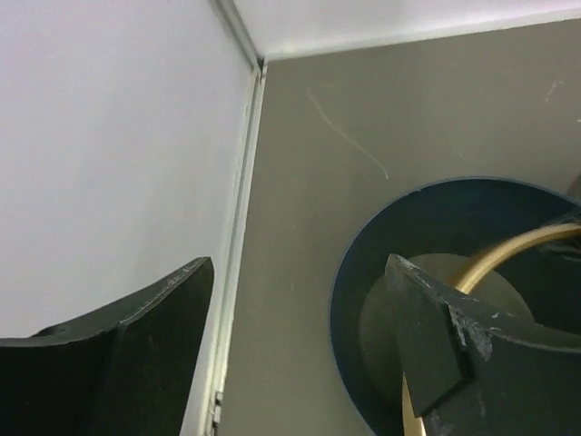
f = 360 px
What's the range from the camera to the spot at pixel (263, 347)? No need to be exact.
approx. 21 in

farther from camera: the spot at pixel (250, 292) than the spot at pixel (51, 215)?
yes

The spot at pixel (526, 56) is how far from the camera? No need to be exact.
approx. 22 in

